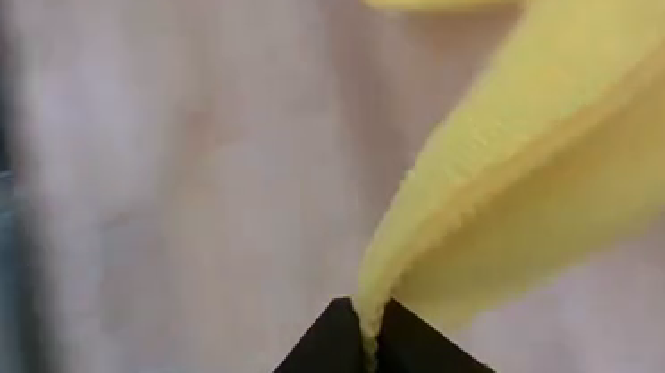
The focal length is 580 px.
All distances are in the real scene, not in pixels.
point (174, 318) → point (193, 191) length - 3 inches
point (215, 4) camera distance - 15 inches
point (174, 318) camera depth - 15 inches
nearer of point (193, 191) and point (303, 348) - Point (303, 348)
straight-line distance point (229, 272) to point (59, 320) - 7 inches
closest between point (59, 320) and point (229, 272) - Point (229, 272)
point (31, 88) camera distance - 19 inches
